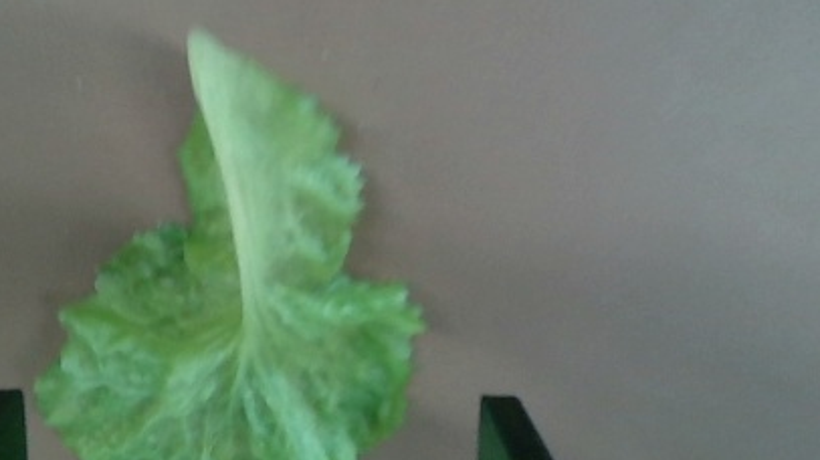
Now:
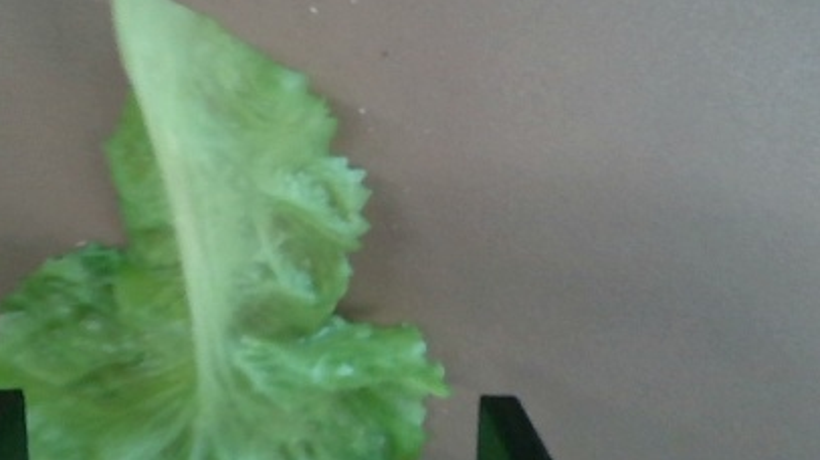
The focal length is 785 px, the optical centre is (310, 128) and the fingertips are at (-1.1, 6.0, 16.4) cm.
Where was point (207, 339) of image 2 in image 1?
[250, 286]
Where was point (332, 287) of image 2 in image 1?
[338, 249]
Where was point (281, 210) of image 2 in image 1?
[301, 193]
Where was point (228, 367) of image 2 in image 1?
[265, 306]
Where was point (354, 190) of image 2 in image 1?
[353, 179]
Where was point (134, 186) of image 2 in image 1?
[199, 179]
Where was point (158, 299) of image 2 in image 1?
[216, 258]
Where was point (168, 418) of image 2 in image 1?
[222, 344]
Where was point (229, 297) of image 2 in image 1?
[265, 255]
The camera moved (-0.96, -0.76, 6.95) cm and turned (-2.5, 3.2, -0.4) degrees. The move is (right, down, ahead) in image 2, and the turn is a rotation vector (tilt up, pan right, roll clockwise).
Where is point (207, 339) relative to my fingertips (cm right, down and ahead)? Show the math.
In image 1: (250, 286)
Lens distortion: small
With the camera's turn undone = (250, 286) rotated by (2.5, -3.2, 0.4) degrees = (205, 251)
Shift in y = 251 - 339 = -88 px
Pixels from centre = 251 - 128 = 123 px
Depth = (focal length × move down - pixels from centre × move ahead) / shift = (785 × (-0.76) - 123 × 6.95) / (-88) = (-596.6 - 854.85) / (-88) = -1451.45 / (-88) = 16.5 cm
Right of the camera = (x - centre x) × depth / focal length = (207 - 310) × 16.5 / 785 = -2.2 cm
Down from the camera = (y - centre y) × depth / focal length = (339 - 128) × 16.5 / 785 = 4.4 cm
From the fingertips = (right, down, depth) - fingertips = (-2.2, 4.4, 16.5) - (-1.1, 6.0, 16.4) = (-1.1, -1.6, 0.1) cm
Would closing now pinch that exact spot? maybe
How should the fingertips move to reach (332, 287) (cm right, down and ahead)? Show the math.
In image 1: (338, 249)
Lens distortion: small
With the camera's turn undone = (338, 249) rotated by (2.5, -3.2, 0.4) degrees = (293, 214)
Shift in y = 214 - 287 = -73 px
Pixels from centre = 214 - 128 = 86 px
Depth = (focal length × move down - pixels from centre × move ahead) / shift = (785 × (-0.76) - 86 × 6.95) / (-73) = (-596.6 - 597.7) / (-73) = -1194.3 / (-73) = 16.4 cm
Right of the camera = (x - centre x) × depth / focal length = (332 - 310) × 16.4 / 785 = 0.5 cm
Down from the camera = (y - centre y) × depth / focal length = (287 - 128) × 16.4 / 785 = 3.3 cm
From the fingertips = (right, down, depth) - fingertips = (0.5, 3.3, 16.4) - (-1.1, 6.0, 16.4) = (1.6, -2.7, 0.0) cm
Would closing now pinch that exact spot? no
